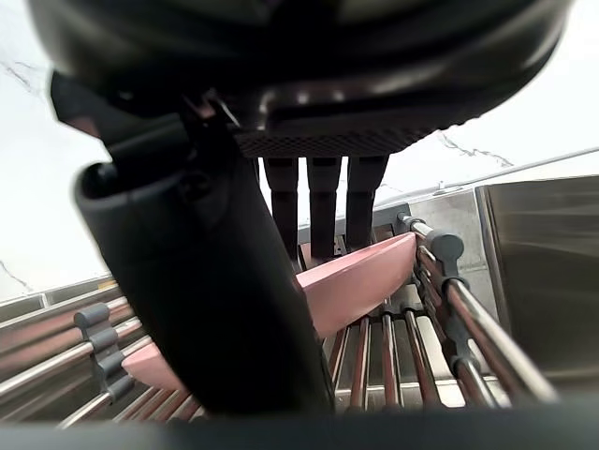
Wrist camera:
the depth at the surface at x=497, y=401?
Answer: Around 2.3 inches.
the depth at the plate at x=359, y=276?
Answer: Around 4.0 inches.
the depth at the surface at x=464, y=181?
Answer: Around 15.5 inches.
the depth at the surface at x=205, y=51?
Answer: Around 1.7 inches.
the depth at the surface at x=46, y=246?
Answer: Around 23.9 inches.
